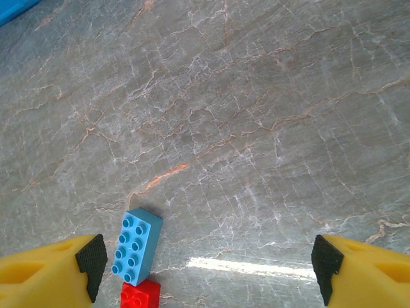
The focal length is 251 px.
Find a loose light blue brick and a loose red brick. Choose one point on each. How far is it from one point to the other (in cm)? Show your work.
Loose light blue brick: pixel (135, 247), depth ≈ 23.0 cm
Loose red brick: pixel (141, 296), depth ≈ 22.9 cm
Offset across the image ≈ 4.6 cm
Depth offset = 23.0 − 22.9 = 0.1 cm
Straight-line distance = √(offset across the image² + depth offset²) = √(4.6² + 0.1²) = 4.6 cm
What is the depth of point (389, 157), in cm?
16.4
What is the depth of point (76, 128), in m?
0.293
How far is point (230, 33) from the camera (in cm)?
21.2
